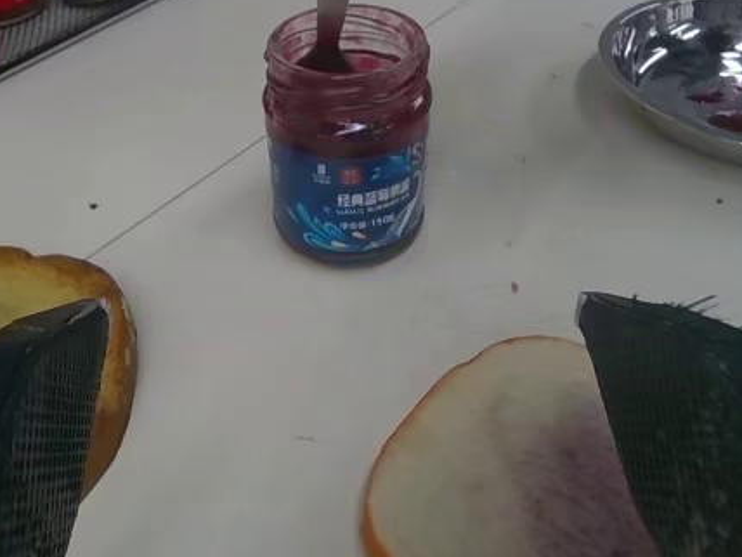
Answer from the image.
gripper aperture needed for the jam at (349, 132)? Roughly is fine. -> 5 centimetres
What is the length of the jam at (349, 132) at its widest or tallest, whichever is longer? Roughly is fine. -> 9 centimetres
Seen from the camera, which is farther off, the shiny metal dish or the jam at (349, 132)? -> the shiny metal dish
